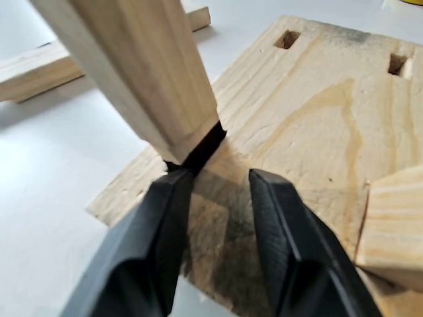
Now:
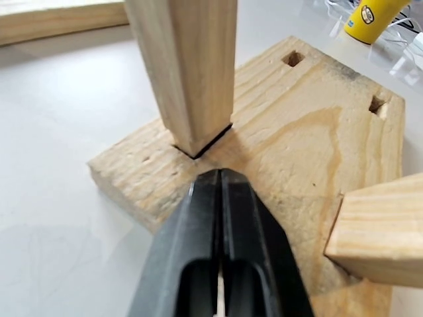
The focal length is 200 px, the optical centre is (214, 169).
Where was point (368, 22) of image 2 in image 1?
out of view
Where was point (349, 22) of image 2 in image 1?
out of view
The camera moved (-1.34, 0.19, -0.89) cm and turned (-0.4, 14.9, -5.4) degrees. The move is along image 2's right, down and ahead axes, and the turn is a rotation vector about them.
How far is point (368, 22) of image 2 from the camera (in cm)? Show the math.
In image 1: out of view, so can't triangulate
Estimated depth ~ 35.6 cm
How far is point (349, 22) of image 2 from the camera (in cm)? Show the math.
In image 1: out of view, so can't triangulate
Estimated depth ~ 36.7 cm
